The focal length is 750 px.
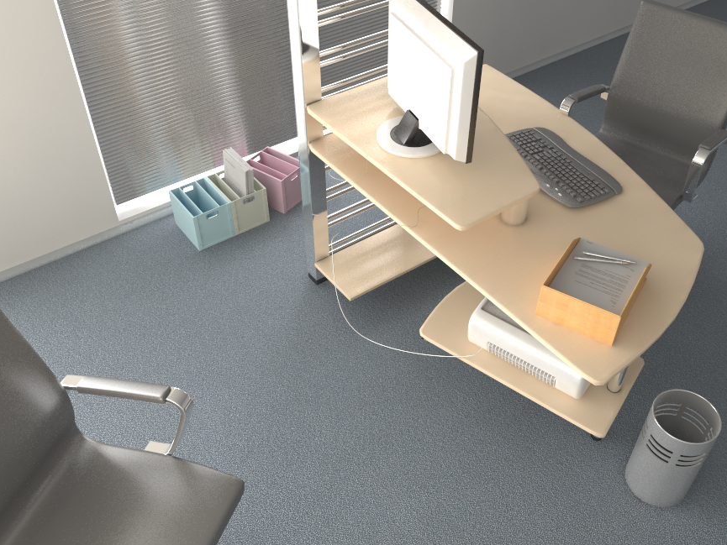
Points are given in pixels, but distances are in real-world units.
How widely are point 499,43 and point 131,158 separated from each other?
7.38 ft

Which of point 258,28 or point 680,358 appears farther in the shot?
point 258,28

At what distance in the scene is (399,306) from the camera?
10.3ft

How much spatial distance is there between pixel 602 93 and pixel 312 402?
5.87ft

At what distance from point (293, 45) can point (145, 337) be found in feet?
4.31

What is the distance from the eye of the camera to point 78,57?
302 cm

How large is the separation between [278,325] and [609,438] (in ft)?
4.46

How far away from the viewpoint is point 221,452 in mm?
2638

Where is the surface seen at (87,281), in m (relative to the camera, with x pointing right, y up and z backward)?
(-1.19, -0.04, -3.27)

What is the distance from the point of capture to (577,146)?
273 cm

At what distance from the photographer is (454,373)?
9.47ft

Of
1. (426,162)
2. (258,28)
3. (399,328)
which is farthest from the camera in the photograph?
(258,28)

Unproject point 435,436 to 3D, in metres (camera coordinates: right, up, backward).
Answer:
(0.26, -0.59, -2.68)

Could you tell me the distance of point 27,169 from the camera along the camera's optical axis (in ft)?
10.1

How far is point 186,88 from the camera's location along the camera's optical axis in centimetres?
339

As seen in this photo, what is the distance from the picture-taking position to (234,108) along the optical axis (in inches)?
142

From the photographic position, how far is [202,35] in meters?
3.29

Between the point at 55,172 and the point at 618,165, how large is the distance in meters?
2.27

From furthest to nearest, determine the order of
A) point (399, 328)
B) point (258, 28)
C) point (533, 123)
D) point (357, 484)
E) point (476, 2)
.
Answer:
1. point (476, 2)
2. point (258, 28)
3. point (399, 328)
4. point (533, 123)
5. point (357, 484)

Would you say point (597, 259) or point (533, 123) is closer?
point (597, 259)

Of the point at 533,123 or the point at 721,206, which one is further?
the point at 721,206

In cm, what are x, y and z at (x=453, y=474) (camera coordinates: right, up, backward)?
(31, -70, -256)

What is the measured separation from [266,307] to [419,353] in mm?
684
